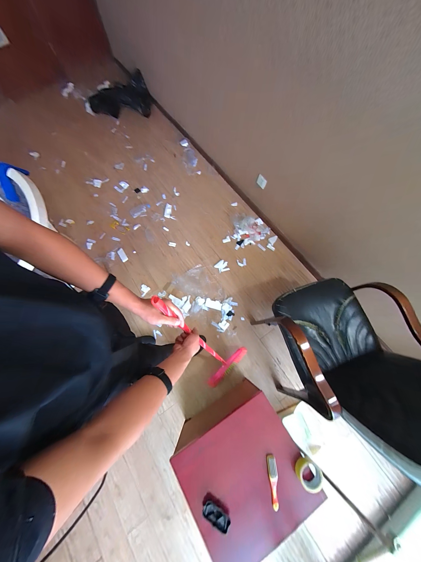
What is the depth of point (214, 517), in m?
0.705
